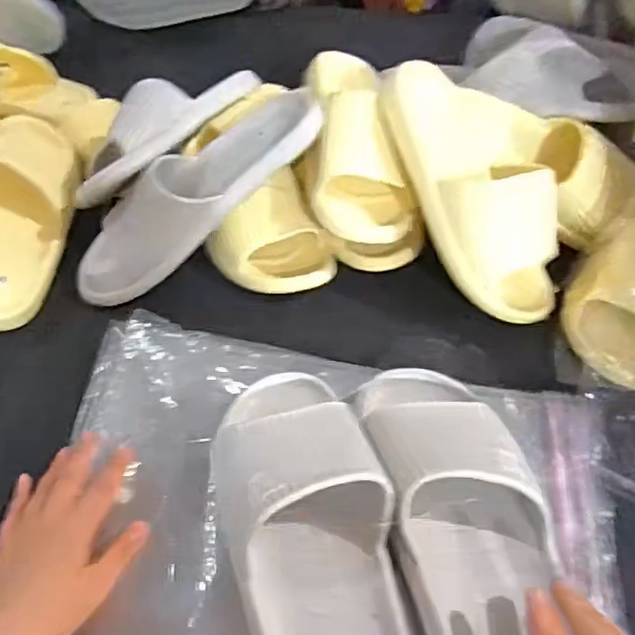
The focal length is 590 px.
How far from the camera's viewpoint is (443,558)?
0.395 m

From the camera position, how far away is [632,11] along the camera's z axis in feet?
2.085

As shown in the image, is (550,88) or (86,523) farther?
(550,88)

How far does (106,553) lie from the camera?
38.1 centimetres

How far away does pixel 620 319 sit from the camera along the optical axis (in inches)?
21.15

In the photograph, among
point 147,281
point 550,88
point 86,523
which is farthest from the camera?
point 550,88

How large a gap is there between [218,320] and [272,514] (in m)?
0.231

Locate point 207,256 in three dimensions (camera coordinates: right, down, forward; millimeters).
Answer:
(-108, -57, 564)

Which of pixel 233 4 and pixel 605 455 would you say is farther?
pixel 233 4

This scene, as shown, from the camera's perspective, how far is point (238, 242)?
0.572 metres

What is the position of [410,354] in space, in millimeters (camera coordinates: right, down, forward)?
(78, 35, 546)

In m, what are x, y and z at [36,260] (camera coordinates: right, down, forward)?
(-0.280, -0.056, 0.558)

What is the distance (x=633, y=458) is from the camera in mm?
475

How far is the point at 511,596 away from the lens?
0.390m

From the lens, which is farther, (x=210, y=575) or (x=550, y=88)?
(x=550, y=88)

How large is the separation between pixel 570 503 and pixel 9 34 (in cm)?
90.4

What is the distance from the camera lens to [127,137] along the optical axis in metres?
0.560

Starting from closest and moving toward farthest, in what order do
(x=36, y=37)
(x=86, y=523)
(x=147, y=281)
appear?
(x=86, y=523), (x=147, y=281), (x=36, y=37)

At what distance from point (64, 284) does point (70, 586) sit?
0.306m

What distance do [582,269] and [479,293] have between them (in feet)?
0.372

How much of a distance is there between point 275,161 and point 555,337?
29.5 centimetres

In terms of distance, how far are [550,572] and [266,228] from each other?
0.368 m

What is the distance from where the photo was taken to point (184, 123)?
0.605 m
